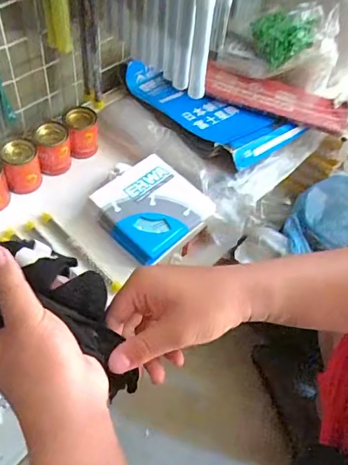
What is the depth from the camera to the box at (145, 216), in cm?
58.5
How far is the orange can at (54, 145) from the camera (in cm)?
63.2
